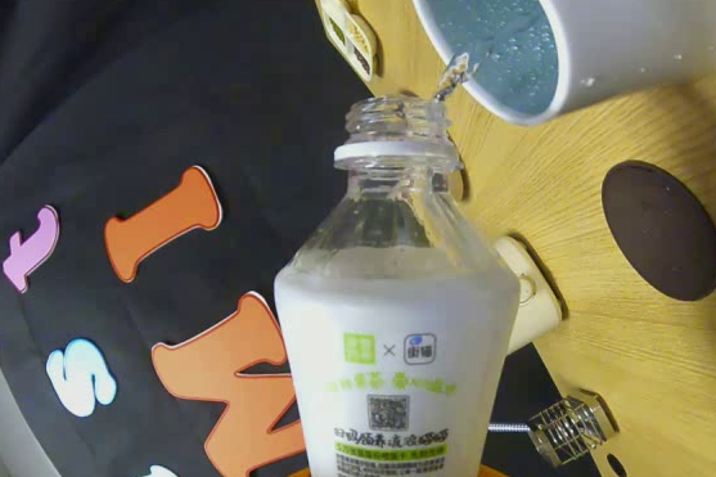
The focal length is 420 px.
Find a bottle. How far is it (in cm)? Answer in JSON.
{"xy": [399, 289], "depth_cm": 8.0}
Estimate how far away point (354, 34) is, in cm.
51.3
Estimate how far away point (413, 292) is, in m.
0.080
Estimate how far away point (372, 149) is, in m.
0.090
